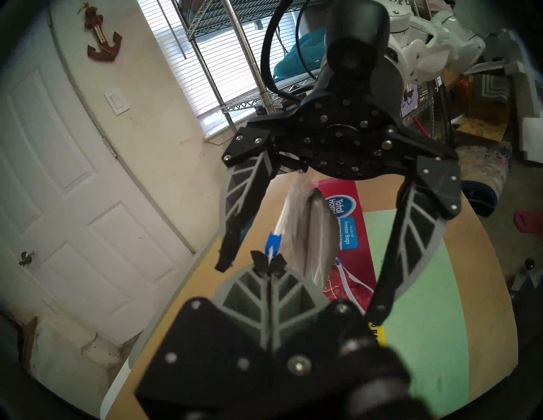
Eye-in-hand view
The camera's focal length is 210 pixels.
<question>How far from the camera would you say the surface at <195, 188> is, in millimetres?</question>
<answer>approximately 1101mm</answer>
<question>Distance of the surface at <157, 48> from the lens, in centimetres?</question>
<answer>approximately 79.2cm</answer>
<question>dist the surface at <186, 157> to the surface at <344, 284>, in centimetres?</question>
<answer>approximately 100.0cm</answer>
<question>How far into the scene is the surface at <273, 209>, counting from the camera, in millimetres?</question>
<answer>approximately 455mm</answer>
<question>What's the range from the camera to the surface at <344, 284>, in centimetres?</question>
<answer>approximately 25.0cm</answer>
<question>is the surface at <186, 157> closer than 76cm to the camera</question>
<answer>no</answer>
